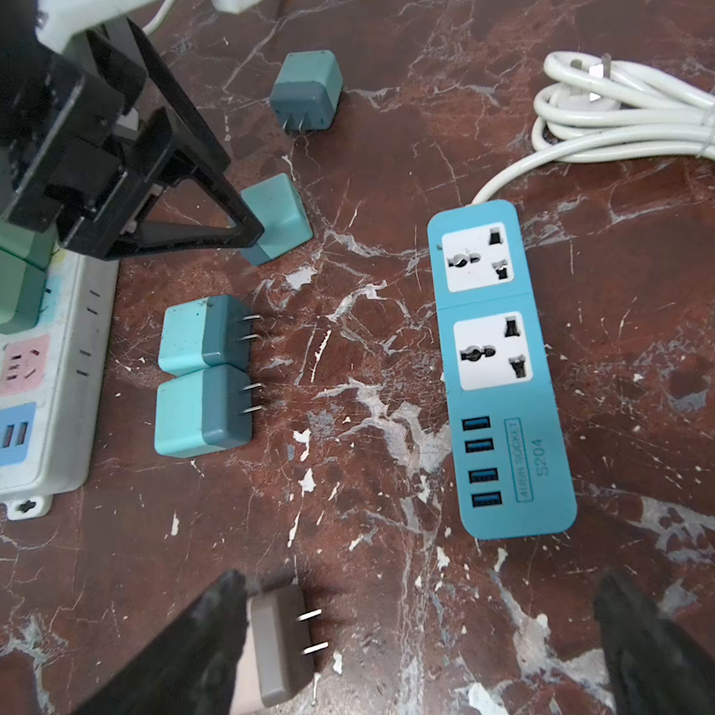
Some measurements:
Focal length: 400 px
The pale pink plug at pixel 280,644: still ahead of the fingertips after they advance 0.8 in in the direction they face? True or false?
True.

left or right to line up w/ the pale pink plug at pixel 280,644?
Left.

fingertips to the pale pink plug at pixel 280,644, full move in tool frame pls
2.4 in left / 3.8 in down / 1.7 in forward.

